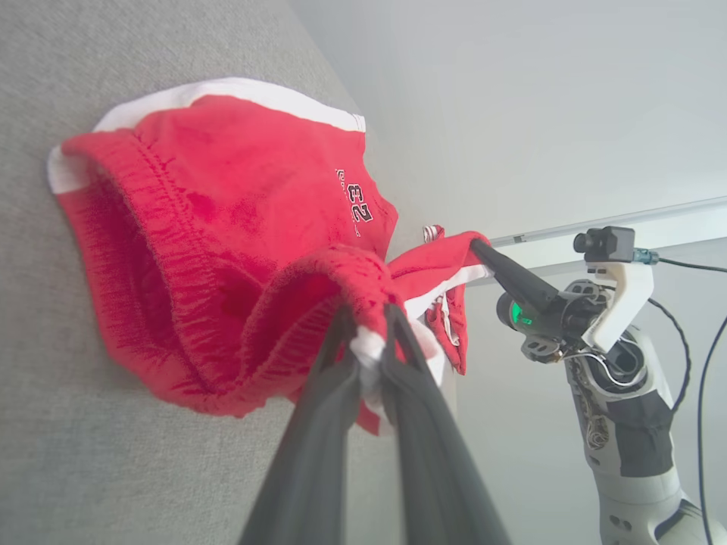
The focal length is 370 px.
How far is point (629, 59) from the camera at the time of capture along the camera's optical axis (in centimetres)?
58.2

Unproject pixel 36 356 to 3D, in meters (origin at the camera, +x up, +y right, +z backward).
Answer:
(-0.028, -0.107, -0.122)

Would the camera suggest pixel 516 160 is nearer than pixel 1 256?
No

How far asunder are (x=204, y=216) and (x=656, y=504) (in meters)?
0.430

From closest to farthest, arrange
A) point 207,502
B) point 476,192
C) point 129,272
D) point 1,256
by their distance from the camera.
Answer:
point 1,256 → point 129,272 → point 207,502 → point 476,192

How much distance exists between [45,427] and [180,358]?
1.92 inches

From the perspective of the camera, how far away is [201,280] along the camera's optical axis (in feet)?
0.444

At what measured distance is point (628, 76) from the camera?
2.005 ft

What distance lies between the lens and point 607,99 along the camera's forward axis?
0.660 m

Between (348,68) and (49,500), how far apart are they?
2.253ft

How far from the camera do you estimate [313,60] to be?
343mm

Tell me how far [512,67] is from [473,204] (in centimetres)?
41.9

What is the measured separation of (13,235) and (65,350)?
0.138ft

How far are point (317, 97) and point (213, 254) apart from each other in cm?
24.6

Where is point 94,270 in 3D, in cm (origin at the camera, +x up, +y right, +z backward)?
(0.1, -9.6, -13.3)

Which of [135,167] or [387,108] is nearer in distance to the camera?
[135,167]

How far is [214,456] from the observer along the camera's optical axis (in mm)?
189

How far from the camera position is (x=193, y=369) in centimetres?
12.9

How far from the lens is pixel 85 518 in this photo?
135mm

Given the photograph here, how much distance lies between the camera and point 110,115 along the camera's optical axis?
14.9 cm

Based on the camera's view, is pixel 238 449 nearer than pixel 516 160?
Yes

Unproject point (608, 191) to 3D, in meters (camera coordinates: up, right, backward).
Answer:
(0.200, 0.609, -0.895)

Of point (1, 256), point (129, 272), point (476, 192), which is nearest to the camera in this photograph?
point (1, 256)
